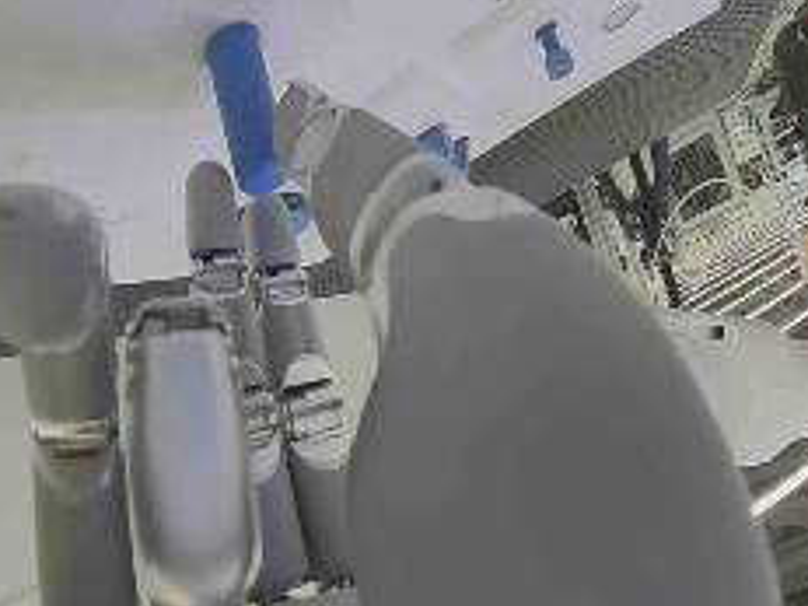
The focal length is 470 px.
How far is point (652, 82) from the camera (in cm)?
35.7
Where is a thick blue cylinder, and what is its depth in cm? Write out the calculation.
Location: (236, 50)
Edge pixels: (229, 27), (263, 195)
Apparent size = √((263 − 229)² + (195 − 27)²) = 171 px
Actual size ≈ 4.3 cm
Depth = focal length × actual size ÷ apparent size = 470 × 4.3 ÷ 171 = 11.8 cm
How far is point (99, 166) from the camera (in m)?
0.159
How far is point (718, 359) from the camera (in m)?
0.337
